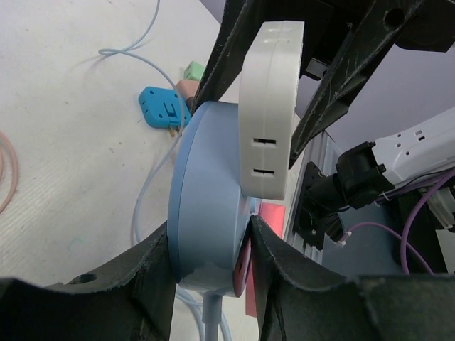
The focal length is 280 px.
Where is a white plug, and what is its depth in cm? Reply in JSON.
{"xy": [270, 106], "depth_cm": 8.4}
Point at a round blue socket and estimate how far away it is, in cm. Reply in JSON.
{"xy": [206, 199], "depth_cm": 10.7}
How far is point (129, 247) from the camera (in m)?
0.268
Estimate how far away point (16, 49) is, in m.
0.279
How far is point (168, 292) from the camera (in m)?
0.109
